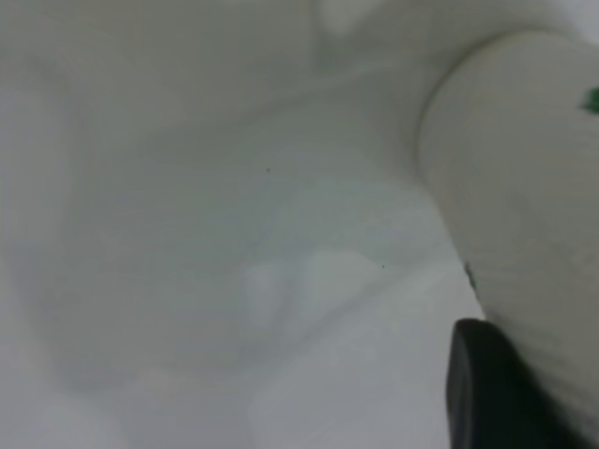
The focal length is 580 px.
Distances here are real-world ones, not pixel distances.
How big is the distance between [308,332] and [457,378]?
112 mm

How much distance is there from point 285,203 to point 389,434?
0.436ft

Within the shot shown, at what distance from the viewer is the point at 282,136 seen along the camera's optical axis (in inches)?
7.40

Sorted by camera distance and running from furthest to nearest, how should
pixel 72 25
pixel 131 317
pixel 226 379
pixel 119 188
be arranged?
pixel 226 379, pixel 131 317, pixel 119 188, pixel 72 25

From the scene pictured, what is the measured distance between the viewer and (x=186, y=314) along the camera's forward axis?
0.696ft

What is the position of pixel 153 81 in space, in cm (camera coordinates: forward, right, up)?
(17.1, -4.2, 4.2)

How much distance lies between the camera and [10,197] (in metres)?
0.178

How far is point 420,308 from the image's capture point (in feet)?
0.775

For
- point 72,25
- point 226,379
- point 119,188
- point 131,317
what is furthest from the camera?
point 226,379

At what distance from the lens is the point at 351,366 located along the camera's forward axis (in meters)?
0.243

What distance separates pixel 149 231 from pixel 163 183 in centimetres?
1.8

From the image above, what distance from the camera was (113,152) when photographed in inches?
7.02

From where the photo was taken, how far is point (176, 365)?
222 millimetres

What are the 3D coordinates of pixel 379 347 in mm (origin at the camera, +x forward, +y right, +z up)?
(241, 33, -51)

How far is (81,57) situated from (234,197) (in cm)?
6.2

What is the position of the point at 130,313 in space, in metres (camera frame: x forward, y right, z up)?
(0.207, -0.059, -0.031)

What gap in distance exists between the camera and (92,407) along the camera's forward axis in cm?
22.3

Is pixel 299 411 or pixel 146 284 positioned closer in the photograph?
pixel 146 284

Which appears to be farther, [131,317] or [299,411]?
[299,411]

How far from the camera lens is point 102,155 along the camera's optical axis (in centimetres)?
17.8

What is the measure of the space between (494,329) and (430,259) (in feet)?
0.349

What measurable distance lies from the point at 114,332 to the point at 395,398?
0.410 feet
